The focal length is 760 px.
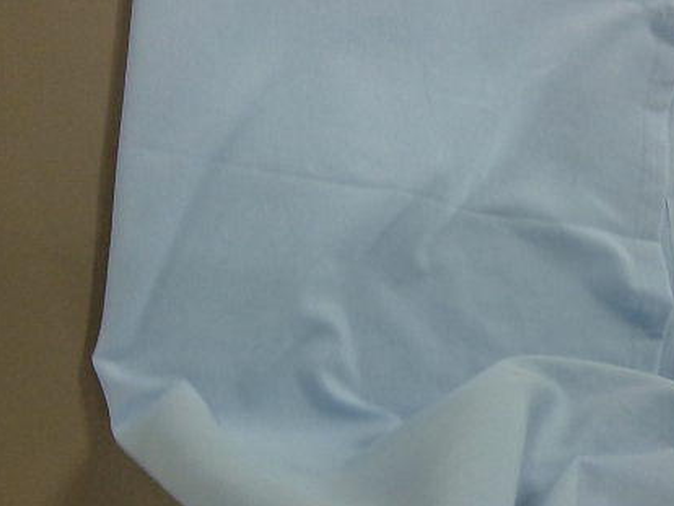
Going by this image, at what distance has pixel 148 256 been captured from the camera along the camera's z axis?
0.340 meters

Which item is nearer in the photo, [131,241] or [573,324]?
[131,241]

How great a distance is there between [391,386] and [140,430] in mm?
127

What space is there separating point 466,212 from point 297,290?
10.3 cm

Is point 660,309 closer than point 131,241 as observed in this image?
No

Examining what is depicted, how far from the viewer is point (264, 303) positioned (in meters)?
0.357

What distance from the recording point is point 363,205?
14.94 inches

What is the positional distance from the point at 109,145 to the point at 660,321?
31.4 centimetres

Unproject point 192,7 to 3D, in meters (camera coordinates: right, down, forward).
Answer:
(-0.065, -0.111, 0.358)

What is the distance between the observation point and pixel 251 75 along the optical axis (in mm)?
365

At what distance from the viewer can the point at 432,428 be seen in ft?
0.907

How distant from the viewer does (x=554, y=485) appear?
0.981ft

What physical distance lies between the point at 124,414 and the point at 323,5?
8.42 inches

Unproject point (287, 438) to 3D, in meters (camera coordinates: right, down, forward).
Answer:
(-0.023, 0.086, 0.352)

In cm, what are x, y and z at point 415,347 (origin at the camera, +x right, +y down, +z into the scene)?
(4.0, 4.8, 38.0)

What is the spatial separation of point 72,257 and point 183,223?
0.157ft

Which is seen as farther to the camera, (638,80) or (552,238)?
(638,80)

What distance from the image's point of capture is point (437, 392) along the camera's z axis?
15.02 inches

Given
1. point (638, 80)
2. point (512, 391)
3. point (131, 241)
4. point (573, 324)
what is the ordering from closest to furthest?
point (512, 391)
point (131, 241)
point (573, 324)
point (638, 80)

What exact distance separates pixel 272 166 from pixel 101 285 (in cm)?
9.4

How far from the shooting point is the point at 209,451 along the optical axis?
0.914ft

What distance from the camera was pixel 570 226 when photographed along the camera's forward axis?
1.385 ft

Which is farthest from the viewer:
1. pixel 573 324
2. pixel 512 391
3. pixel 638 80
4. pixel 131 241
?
pixel 638 80
